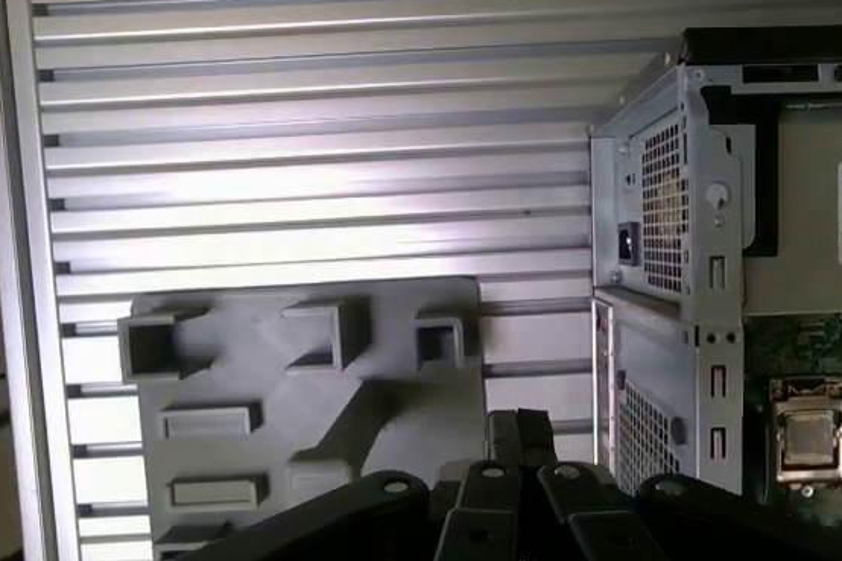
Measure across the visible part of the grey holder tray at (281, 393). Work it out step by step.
Physical size ≈ 21.4 cm
Edges: (144, 427), (484, 408)
Size in pixels = sqrt((484 - 144)^2 + (427 - 408)^2) = 341 px
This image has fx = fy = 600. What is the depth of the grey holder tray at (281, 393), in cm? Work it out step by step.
Distance = focal length * physical size / size in pixels = 600 * 21.4 / 341 = 37.7 cm
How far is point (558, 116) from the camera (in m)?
0.368
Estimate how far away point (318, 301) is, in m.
0.360
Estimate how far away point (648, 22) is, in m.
0.362
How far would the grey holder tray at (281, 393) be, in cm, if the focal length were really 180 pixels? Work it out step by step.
Distance = focal length * physical size / size in pixels = 180 * 21.4 / 341 = 11.3 cm
